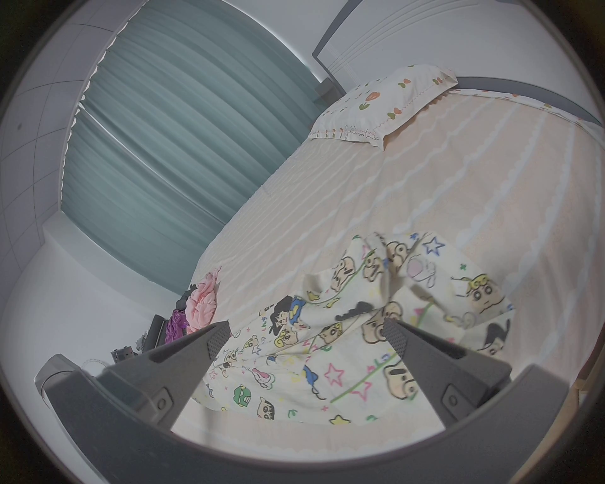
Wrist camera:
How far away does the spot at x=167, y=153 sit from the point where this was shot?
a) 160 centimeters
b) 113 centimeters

b

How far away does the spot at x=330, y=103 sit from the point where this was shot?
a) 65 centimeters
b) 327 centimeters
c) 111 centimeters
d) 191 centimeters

c

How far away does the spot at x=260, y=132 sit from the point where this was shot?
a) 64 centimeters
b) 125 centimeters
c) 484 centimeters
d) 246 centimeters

b

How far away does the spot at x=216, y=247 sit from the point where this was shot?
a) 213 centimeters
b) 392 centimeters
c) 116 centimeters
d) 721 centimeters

c

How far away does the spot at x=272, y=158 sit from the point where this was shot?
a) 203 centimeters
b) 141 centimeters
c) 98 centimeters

b

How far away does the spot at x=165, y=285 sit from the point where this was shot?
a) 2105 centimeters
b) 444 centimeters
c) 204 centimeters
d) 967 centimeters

c

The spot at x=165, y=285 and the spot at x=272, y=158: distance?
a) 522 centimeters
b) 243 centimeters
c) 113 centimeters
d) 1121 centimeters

b

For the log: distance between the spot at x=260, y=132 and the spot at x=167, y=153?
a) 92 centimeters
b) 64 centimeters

a

